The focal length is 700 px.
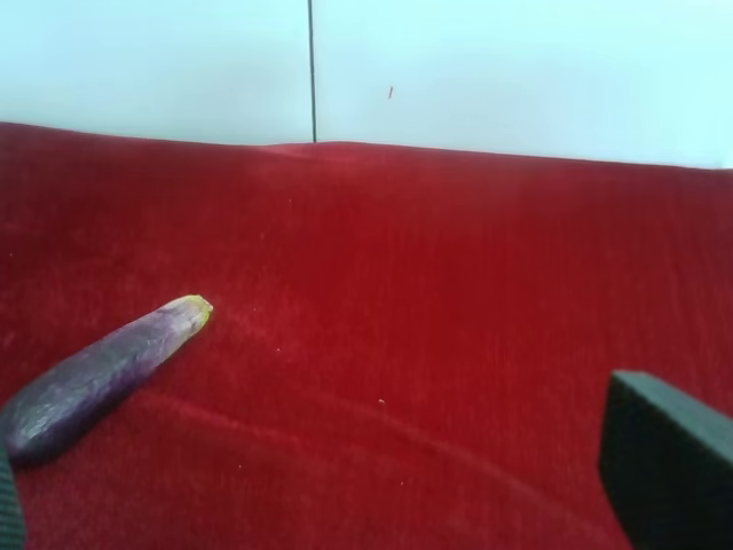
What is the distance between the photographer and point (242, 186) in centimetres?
70.0

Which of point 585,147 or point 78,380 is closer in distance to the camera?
point 78,380

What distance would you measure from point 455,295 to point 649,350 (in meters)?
0.160

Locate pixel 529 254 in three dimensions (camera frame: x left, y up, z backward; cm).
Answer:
(-14.2, 3.1, -64.3)

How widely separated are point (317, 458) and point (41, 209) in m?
0.372

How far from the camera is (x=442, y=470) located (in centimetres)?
47.0

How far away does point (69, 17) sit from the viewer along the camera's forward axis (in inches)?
28.40

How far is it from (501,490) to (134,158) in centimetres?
49.6

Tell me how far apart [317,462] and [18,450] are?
183mm

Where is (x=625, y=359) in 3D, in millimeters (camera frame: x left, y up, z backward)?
(-197, -55, -555)

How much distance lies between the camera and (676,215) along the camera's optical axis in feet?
2.305

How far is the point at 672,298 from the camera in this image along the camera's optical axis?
611mm

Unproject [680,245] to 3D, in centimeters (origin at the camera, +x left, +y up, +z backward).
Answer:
(-28.8, 4.1, -66.6)

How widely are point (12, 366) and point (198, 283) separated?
15.0 cm

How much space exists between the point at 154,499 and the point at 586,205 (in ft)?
1.603

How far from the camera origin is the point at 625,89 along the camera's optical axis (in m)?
0.733

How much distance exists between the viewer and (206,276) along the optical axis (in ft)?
1.954

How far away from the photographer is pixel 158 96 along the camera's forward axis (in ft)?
2.542

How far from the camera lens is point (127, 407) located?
492 mm

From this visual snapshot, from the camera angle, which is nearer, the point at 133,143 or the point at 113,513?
the point at 113,513

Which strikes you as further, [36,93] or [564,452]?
[36,93]
